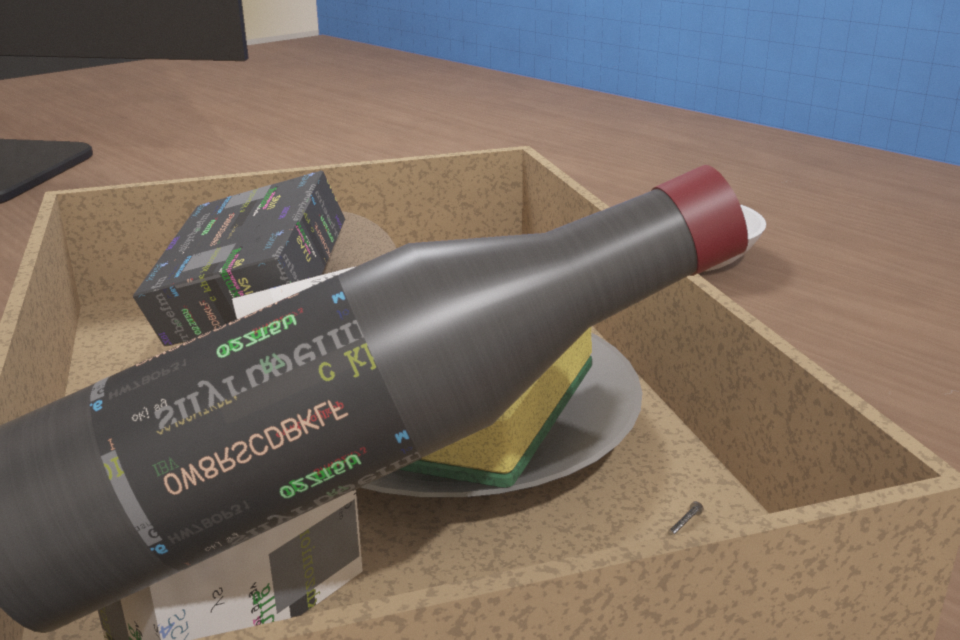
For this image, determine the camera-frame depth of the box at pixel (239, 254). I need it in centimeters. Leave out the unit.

40.9

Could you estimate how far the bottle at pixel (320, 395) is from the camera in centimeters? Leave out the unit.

25.1

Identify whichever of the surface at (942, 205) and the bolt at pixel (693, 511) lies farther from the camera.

surface at (942, 205)

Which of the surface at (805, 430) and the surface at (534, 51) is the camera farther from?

surface at (534, 51)

